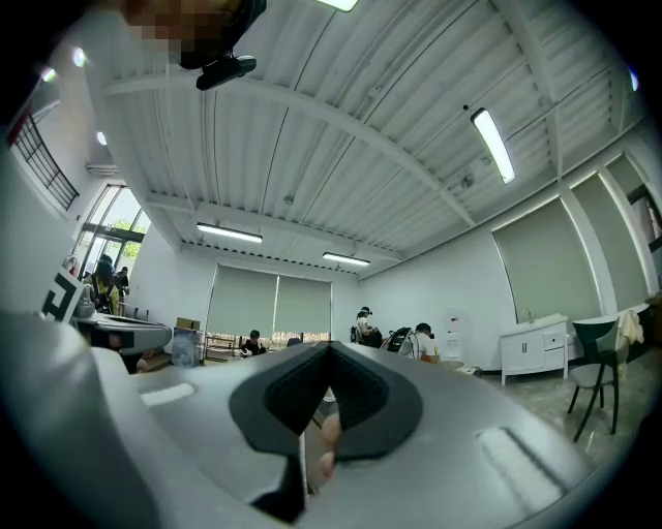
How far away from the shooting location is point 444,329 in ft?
8.462

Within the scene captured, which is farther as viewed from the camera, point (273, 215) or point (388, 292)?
point (388, 292)

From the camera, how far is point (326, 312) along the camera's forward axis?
15.329 feet

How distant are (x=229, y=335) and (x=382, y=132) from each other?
481.3 centimetres

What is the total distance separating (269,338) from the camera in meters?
3.744

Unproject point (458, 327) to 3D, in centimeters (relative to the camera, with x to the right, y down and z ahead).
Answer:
(225.8, 110.7, 221.6)

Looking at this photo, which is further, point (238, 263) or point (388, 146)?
point (238, 263)

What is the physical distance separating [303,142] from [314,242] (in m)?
2.128

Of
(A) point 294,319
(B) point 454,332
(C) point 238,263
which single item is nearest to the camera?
(B) point 454,332

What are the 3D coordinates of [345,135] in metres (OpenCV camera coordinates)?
(0.145, -1.305, 1.309)

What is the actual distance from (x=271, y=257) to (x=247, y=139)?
309.8 cm

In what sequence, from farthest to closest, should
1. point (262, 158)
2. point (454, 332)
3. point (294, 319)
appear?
1. point (294, 319)
2. point (454, 332)
3. point (262, 158)

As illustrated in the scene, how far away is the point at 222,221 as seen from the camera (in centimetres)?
250.4

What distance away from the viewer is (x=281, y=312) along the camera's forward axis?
13.539 ft

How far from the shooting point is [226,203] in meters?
2.087

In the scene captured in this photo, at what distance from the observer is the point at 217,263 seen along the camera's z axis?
141.57 inches

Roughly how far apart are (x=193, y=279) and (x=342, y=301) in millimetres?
4257

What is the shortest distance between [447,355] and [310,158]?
144.65 inches

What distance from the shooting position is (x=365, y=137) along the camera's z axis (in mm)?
1168

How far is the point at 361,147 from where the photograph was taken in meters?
1.423

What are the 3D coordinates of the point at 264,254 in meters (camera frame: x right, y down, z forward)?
(-1.747, -0.264, 3.856)

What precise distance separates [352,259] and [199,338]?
385.9cm
